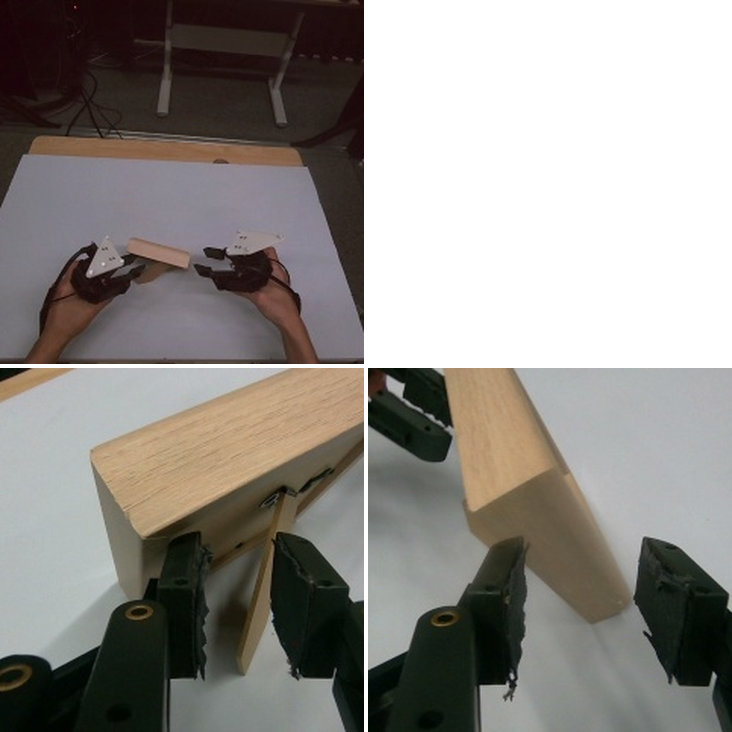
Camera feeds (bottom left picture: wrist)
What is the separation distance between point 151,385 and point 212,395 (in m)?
0.072

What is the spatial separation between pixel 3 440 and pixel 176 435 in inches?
11.60

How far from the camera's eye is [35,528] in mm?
240

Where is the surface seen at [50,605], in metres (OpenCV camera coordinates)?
(-0.077, 0.033, 0.200)

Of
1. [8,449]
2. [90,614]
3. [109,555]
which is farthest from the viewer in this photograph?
[8,449]

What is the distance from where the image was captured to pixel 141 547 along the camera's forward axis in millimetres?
78

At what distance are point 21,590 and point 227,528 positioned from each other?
5.75 inches

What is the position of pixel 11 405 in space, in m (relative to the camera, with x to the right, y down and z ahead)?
(-0.177, -0.151, 0.356)

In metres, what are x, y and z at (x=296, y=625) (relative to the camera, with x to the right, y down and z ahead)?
(0.029, 0.019, 0.081)

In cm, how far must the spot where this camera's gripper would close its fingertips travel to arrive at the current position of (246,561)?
9.4

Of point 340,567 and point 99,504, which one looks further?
point 99,504

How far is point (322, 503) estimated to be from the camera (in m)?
0.228

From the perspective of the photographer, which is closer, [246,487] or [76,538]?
[246,487]

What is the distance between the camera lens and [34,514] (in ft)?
0.818

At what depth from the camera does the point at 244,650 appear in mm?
150

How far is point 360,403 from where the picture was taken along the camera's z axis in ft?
0.343

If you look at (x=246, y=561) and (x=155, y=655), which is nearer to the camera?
(x=155, y=655)

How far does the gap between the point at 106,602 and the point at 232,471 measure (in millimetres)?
138

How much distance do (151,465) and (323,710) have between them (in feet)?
0.453

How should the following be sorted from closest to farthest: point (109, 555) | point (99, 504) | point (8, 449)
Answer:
point (109, 555), point (99, 504), point (8, 449)

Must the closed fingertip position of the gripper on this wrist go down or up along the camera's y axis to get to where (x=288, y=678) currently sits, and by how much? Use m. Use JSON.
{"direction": "down", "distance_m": 0.056}

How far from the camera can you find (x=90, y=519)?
0.790ft

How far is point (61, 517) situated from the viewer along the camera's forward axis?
0.802 feet

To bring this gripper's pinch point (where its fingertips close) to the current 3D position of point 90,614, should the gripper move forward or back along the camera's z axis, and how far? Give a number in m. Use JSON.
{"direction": "forward", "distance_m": 0.081}

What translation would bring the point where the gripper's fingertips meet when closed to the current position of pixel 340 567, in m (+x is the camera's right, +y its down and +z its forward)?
(0.078, 0.003, 0.082)

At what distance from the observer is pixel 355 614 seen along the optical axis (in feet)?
0.224

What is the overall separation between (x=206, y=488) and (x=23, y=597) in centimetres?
16.8
